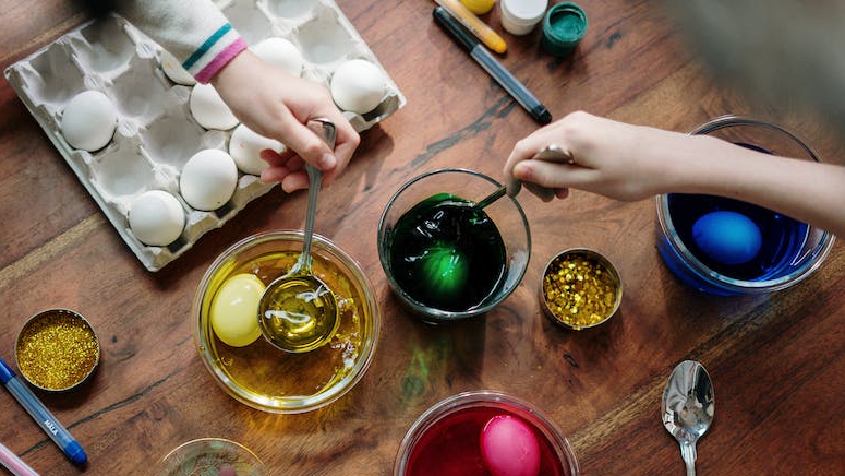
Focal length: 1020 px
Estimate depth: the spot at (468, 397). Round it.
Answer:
approximately 77 cm
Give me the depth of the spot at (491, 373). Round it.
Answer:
approximately 78 cm
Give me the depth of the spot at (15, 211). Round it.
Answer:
approximately 78 cm
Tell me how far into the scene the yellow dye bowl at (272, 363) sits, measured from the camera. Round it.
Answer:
approximately 78 cm
